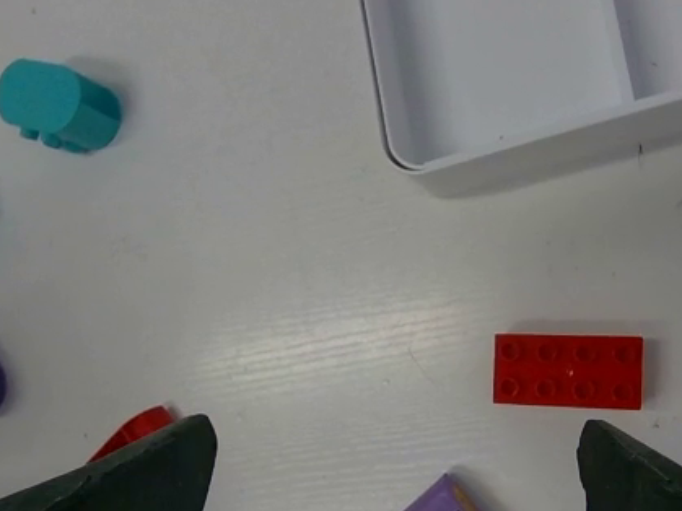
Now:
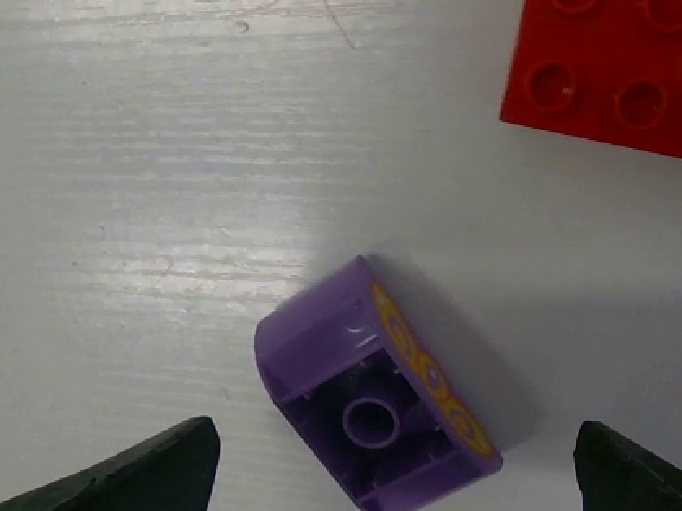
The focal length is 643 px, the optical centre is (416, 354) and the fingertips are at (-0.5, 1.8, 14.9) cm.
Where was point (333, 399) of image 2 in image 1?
out of view
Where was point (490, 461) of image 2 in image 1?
out of view
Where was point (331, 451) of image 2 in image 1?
out of view
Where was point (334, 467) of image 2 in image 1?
out of view
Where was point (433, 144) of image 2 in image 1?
[470, 417]
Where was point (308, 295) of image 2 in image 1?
[423, 493]
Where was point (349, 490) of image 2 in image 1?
out of view
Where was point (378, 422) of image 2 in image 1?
out of view
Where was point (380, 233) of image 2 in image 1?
[453, 461]
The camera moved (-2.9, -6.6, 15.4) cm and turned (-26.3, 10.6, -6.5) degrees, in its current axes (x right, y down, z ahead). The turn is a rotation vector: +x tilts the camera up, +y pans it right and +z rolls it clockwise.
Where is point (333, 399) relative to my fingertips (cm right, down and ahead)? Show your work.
In image 1: out of view, so can't triangulate
Depth by eye ≈ 14.7 cm
Right of the camera = (x - centre x) × depth / focal length = (333 - 416) × 14.7 / 643 = -1.9 cm
Down from the camera = (y - centre y) × depth / focal length = (399 - 354) × 14.7 / 643 = 1.0 cm
Offset = (right, down, depth) - fingertips = (-1.9, 1.0, 14.7) - (-0.5, 1.8, 14.9) = (-1.4, -0.8, -0.2) cm
Between the fingers? yes
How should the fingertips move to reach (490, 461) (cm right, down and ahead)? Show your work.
In image 1: out of view, so can't triangulate
Depth by eye ≈ 15.3 cm
Right of the camera = (x - centre x) × depth / focal length = (490 - 416) × 15.3 / 643 = 1.8 cm
Down from the camera = (y - centre y) × depth / focal length = (461 - 354) × 15.3 / 643 = 2.5 cm
Offset = (right, down, depth) - fingertips = (1.8, 2.5, 15.3) - (-0.5, 1.8, 14.9) = (2.3, 0.7, 0.4) cm
Between the fingers? maybe
